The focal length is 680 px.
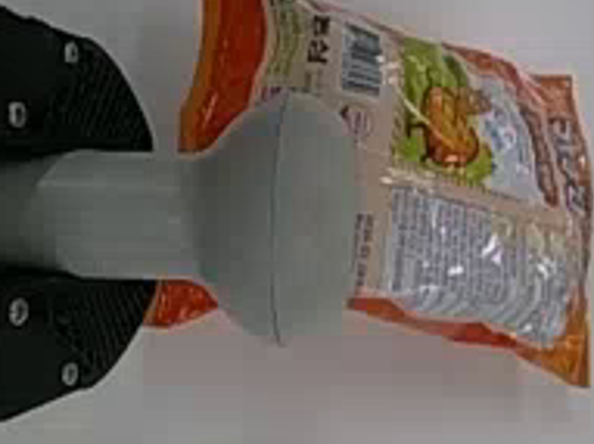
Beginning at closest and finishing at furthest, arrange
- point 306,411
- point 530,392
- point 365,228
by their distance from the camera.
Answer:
point 365,228 → point 306,411 → point 530,392

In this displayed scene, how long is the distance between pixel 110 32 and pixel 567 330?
0.25 meters

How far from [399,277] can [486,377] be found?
0.384 feet

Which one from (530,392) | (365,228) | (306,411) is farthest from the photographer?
(530,392)

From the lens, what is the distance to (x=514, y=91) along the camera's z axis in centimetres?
33.0

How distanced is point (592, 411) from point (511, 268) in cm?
14.2

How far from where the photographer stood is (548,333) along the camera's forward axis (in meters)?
0.31

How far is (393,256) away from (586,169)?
0.15 m

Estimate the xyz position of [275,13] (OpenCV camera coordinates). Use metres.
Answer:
(-0.008, -0.085, 0.276)

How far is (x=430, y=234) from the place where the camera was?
27.3 centimetres

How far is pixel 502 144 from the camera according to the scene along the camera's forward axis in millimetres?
306

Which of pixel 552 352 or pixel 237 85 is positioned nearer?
pixel 237 85

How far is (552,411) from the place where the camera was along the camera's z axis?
36.1 cm

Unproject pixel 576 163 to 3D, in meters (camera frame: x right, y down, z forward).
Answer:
(0.149, -0.031, 0.346)

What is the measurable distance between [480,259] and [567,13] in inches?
9.15

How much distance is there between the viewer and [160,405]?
282 millimetres

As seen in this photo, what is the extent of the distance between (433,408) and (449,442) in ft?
0.06

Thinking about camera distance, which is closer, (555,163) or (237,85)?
(237,85)

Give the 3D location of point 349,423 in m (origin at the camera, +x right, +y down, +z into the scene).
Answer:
(0.025, 0.094, 0.314)

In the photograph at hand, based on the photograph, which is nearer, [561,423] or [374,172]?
[374,172]

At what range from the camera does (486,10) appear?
1.304 ft

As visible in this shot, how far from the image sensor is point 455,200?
0.28m

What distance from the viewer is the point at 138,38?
30.6 cm
